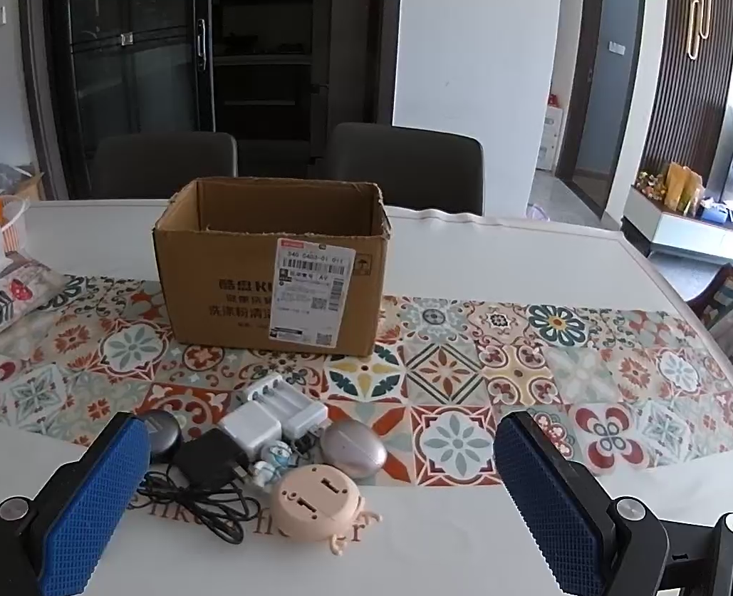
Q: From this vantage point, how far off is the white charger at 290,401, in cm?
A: ~42.5 cm
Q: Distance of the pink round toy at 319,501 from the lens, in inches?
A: ~12.3 in
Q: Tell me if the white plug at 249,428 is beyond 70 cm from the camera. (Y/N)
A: N
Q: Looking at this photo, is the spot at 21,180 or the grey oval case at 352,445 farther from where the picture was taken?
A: The spot at 21,180
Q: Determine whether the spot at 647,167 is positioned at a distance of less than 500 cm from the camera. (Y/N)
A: Y
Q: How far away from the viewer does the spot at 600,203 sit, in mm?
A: ~3105 mm
